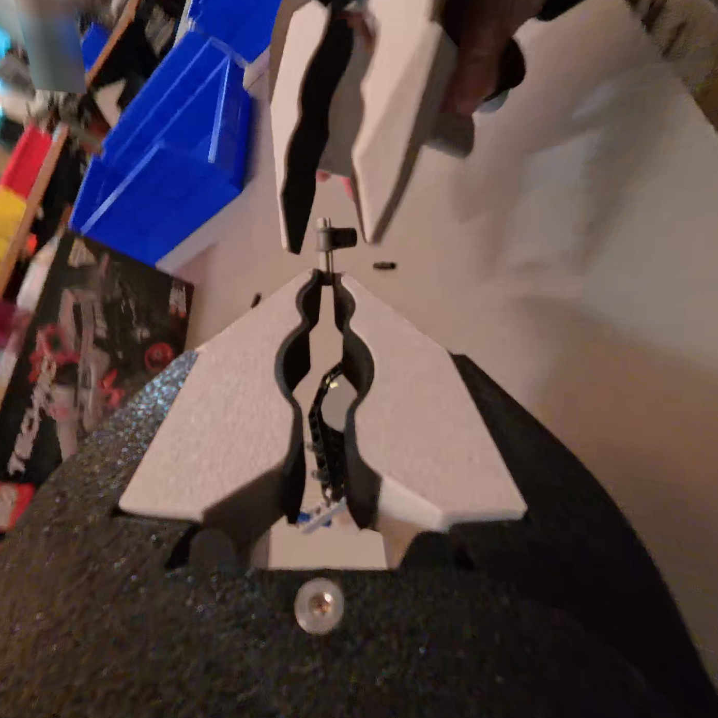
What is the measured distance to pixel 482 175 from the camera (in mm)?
257

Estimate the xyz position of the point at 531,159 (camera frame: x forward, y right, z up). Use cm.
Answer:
(23.9, 9.9, 11.6)

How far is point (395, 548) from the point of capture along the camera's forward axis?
8.0 centimetres

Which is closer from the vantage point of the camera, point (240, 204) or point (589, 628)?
point (589, 628)

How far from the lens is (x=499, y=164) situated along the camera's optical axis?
25.2 centimetres

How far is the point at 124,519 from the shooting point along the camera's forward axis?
0.207ft

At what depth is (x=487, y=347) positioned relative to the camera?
0.225m

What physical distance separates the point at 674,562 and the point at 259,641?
16.9 cm

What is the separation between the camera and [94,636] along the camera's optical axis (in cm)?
4.8

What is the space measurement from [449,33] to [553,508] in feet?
0.435

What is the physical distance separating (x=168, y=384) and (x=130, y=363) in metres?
0.345

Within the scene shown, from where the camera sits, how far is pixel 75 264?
359 mm

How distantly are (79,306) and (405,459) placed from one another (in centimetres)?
38.8

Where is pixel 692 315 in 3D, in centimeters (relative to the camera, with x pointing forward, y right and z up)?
(17.7, 13.1, 1.9)

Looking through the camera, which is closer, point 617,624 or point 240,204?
point 617,624

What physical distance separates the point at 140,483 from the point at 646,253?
0.215 meters

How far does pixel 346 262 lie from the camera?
313 millimetres

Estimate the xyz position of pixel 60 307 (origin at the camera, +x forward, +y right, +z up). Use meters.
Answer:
(0.341, -0.263, 0.046)

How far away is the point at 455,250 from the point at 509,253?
0.109 feet

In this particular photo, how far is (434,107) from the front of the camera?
127 mm
